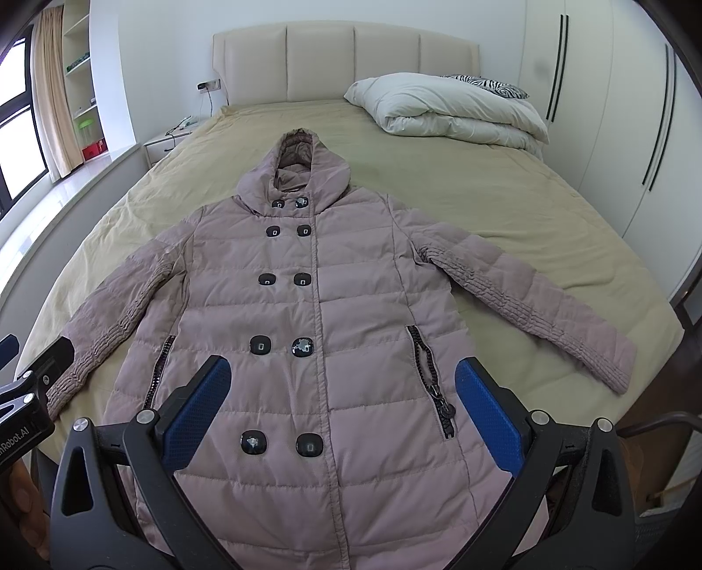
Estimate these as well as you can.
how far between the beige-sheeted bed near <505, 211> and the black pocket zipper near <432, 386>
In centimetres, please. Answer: 59.2 centimeters.
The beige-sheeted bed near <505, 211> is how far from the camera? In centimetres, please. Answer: 65.1 centimeters.
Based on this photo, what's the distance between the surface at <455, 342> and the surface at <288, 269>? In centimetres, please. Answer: 28.2 centimeters.
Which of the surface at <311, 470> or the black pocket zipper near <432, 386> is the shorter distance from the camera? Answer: The surface at <311, 470>.
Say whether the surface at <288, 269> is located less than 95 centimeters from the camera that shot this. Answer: Yes.
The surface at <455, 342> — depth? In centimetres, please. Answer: 33.9 centimeters.
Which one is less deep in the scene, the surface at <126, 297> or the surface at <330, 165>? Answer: The surface at <126, 297>.
